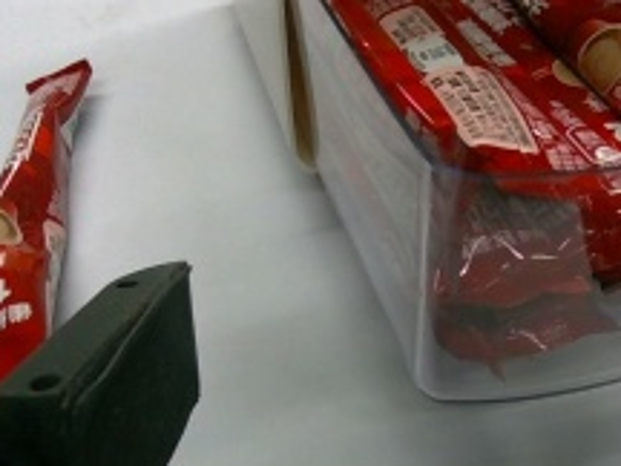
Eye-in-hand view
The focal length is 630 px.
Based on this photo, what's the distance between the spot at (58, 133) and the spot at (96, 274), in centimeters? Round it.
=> Roughly 6 centimeters in a straight line.
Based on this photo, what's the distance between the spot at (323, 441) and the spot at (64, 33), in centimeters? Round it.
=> Roughly 23 centimeters in a straight line.
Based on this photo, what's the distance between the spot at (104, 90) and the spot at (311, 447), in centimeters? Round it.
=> Roughly 17 centimeters in a straight line.
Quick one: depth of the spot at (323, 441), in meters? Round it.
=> That's 0.14 meters.
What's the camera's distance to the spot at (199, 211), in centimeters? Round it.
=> Depth: 20 centimeters.
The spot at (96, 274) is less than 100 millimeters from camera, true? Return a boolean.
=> false
